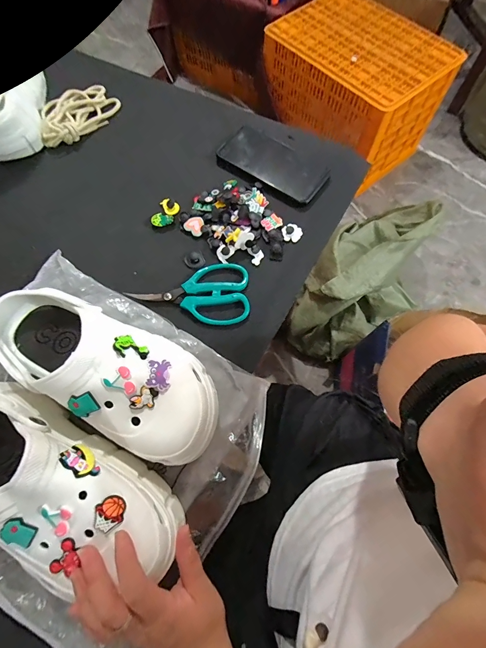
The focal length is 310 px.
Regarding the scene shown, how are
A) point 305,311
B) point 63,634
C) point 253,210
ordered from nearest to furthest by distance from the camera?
1. point 63,634
2. point 253,210
3. point 305,311

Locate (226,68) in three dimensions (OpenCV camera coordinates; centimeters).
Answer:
(-8.1, -123.8, 148.8)

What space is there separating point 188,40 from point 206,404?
191.5 cm

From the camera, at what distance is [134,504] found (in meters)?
0.257

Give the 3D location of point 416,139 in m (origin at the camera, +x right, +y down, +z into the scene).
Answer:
(0.758, -0.807, 1.343)

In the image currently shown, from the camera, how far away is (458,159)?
1.430m

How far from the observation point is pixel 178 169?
53.3 centimetres

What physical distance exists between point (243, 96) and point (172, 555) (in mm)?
1871

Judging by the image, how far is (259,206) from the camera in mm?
429

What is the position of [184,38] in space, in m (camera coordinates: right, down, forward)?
(-0.285, -1.392, 1.499)

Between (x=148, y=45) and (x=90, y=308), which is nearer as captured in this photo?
(x=90, y=308)

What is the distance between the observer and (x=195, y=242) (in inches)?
16.83

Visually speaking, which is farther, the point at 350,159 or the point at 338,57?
the point at 338,57

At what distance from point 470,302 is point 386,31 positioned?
42.23 inches

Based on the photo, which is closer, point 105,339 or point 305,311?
point 105,339

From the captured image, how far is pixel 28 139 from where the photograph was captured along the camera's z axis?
1.542 ft

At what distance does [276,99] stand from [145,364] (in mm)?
1517

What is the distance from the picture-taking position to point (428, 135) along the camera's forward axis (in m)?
1.450

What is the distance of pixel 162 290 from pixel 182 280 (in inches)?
1.16

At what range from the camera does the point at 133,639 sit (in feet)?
0.811

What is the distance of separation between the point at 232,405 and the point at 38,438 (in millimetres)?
188

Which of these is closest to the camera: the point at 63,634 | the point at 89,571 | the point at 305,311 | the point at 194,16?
the point at 89,571

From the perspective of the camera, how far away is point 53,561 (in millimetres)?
247
